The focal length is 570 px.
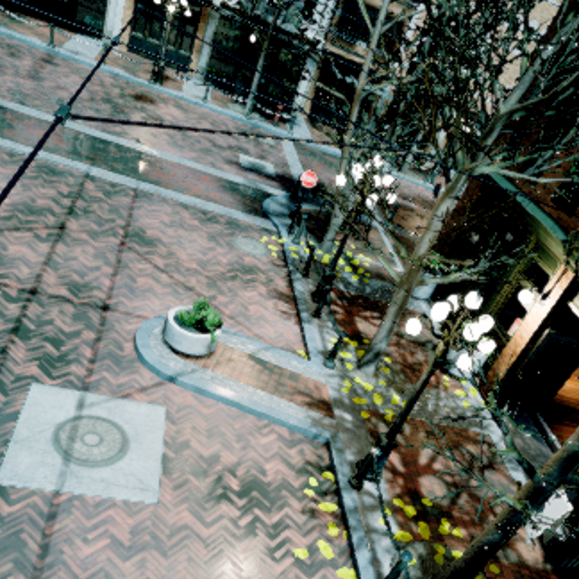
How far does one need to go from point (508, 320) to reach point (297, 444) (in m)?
10.8

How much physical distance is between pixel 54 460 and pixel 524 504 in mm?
6203

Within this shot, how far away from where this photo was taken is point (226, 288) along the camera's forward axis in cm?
1373

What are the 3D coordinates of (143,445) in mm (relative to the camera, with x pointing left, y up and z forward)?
(2217, -2412, 8529)

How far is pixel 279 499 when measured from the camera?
27.8 ft

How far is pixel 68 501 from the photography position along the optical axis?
23.9ft

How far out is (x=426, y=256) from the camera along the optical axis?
10.4 metres

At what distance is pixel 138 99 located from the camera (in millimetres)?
24566

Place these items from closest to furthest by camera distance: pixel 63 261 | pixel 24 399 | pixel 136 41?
pixel 24 399 < pixel 63 261 < pixel 136 41

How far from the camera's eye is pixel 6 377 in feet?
29.1

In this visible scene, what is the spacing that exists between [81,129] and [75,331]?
35.4 feet

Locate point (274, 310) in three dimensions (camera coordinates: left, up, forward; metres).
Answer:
(0.34, -0.57, 13.65)

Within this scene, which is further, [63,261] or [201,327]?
[63,261]

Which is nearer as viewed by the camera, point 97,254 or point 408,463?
point 408,463

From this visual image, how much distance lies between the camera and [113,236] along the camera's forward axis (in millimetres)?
14004

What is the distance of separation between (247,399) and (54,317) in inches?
149

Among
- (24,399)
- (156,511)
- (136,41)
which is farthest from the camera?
(136,41)

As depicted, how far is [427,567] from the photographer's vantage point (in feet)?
26.3

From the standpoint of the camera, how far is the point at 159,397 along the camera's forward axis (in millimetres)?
9636

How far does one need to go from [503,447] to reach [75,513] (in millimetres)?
8611

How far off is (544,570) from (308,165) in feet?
64.3

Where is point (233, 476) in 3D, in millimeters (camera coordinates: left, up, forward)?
(880, -2934, 8595)
